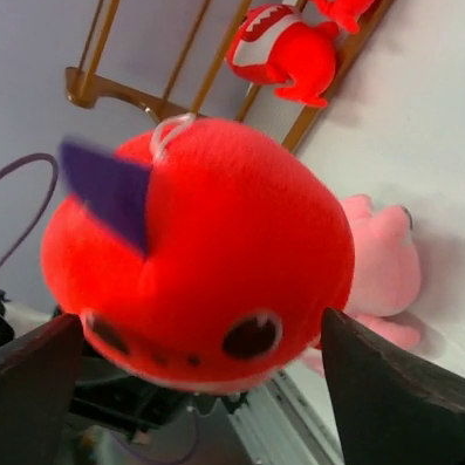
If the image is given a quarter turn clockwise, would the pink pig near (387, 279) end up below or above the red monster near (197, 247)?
Below.
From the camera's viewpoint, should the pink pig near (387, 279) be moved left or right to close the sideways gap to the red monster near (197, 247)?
Left.
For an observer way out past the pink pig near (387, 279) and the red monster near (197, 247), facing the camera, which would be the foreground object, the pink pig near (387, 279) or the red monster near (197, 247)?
The pink pig.
